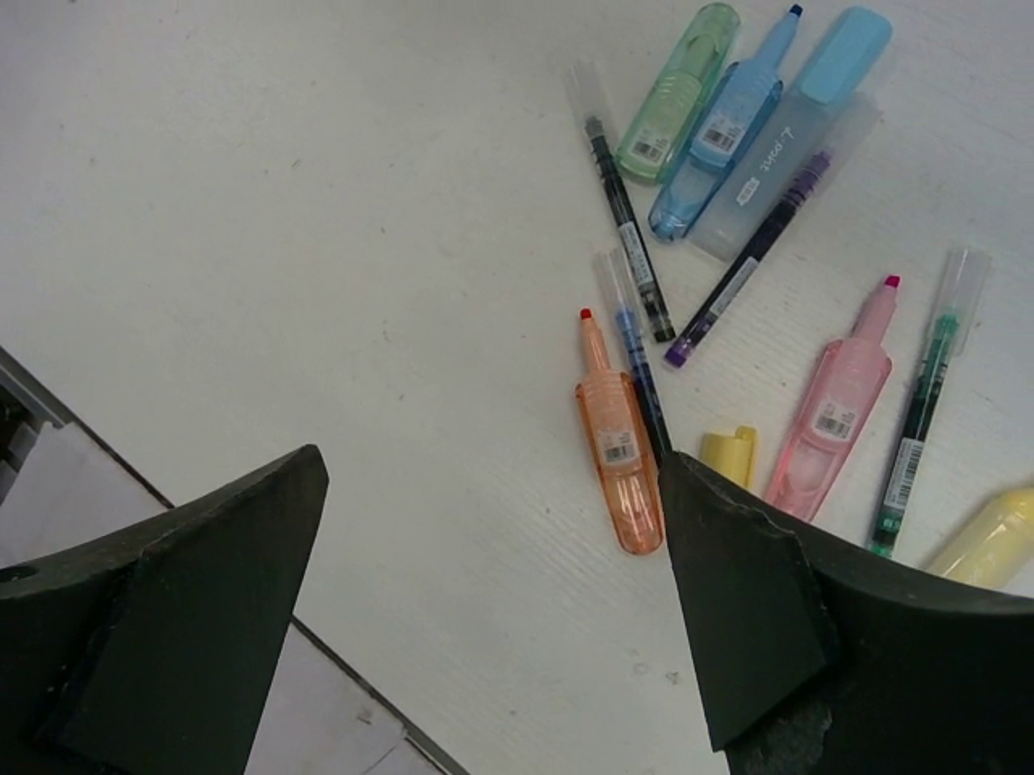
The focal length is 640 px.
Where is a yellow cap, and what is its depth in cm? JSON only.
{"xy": [731, 456], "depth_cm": 27.3}
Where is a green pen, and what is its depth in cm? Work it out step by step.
Location: (663, 125)
Opposite edges: (658, 79), (702, 104)
Apparent size = √((702 - 658)² + (104 - 79)²) = 51 px
Real size ≈ 2.3 cm
Distance = focal length × real size / apparent size = 640 × 2.3 / 51 = 28.9 cm
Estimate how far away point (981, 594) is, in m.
0.070
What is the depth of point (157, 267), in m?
0.374
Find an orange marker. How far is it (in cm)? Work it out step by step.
Location: (616, 431)
Opposite edges: (581, 310), (649, 551)
Apparent size = √((649 - 581)² + (551 - 310)²) = 250 px
Real size ≈ 11.7 cm
Distance = focal length × real size / apparent size = 640 × 11.7 / 250 = 30.0 cm
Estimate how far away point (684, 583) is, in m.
0.132
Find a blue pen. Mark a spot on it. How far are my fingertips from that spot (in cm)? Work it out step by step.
Where the fingertips would meet: pixel (490, 467), depth ≈ 14.9 cm
Blue pen: pixel (748, 92), depth ≈ 27.9 cm
Forward = object depth - fingertip depth = 27.9 - 14.9 = 13.0 cm
Right of the fingertips ≈ 10.9 cm
Down from the fingertips ≈ -15.2 cm
Total distance = √(forward² + right² + down²) = √(13.0² + 10.9² + (-15.2)²) = 22.8 cm
